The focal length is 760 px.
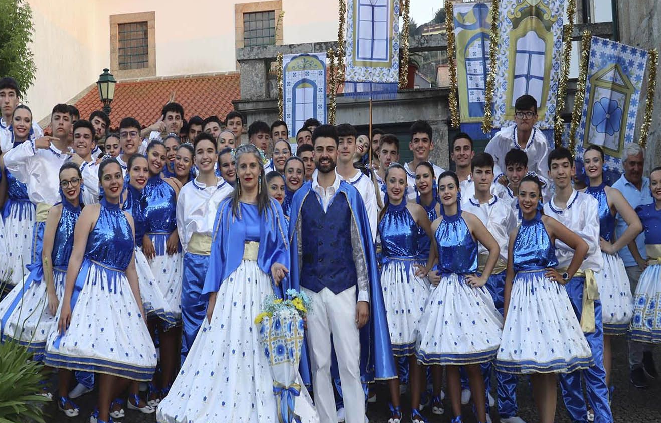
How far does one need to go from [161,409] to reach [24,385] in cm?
98

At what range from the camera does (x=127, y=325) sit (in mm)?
5147

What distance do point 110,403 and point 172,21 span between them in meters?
20.9

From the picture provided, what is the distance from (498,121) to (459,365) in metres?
3.79

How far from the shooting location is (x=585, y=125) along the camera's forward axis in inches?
330

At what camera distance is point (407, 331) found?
5915 mm

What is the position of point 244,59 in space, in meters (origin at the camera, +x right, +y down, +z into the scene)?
(-1.62, -2.87, 14.38)

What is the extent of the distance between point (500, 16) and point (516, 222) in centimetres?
323

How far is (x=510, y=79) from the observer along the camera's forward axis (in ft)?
27.9

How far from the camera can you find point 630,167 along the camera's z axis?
7740 millimetres

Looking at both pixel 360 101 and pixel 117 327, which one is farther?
pixel 360 101

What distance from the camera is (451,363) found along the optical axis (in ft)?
17.6

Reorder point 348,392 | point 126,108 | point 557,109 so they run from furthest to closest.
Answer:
1. point 126,108
2. point 557,109
3. point 348,392

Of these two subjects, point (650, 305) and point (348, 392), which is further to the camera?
point (650, 305)

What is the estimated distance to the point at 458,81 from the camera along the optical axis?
9167mm

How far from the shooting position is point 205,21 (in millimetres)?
24216

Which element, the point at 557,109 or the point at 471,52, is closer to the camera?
the point at 557,109

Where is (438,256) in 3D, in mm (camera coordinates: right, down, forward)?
(837, 352, 5938)

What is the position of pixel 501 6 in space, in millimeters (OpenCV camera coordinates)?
(1908, -2293, 8607)

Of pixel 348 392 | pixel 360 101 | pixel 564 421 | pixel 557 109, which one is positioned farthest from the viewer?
pixel 360 101

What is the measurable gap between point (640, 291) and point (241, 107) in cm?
949

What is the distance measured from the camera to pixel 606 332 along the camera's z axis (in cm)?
625

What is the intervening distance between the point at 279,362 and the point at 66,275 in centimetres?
170
